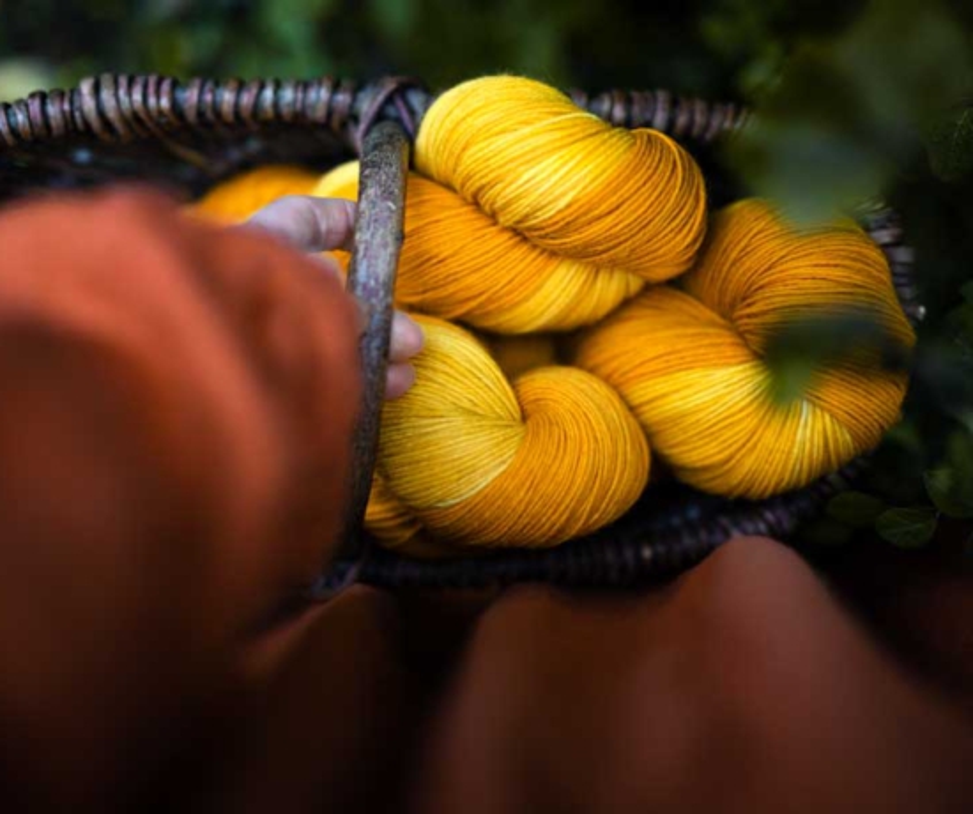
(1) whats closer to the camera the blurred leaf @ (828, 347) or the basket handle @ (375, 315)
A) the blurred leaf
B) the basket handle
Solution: A)
